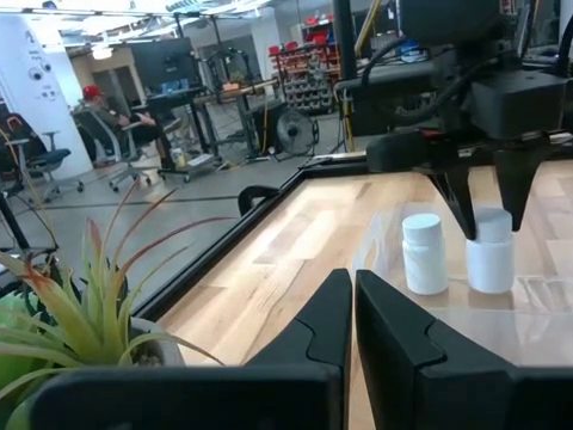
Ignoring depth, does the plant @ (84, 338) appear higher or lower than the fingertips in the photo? lower
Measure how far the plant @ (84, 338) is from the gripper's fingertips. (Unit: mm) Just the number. 105
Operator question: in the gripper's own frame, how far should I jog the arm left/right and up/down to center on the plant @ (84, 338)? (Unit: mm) 97 to the left, then 35 down
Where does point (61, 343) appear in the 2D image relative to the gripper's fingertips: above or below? below
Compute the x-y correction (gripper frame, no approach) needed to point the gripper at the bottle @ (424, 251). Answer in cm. 8.6 to the right, then 9.2 down
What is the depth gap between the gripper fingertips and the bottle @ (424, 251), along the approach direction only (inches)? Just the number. 8.8
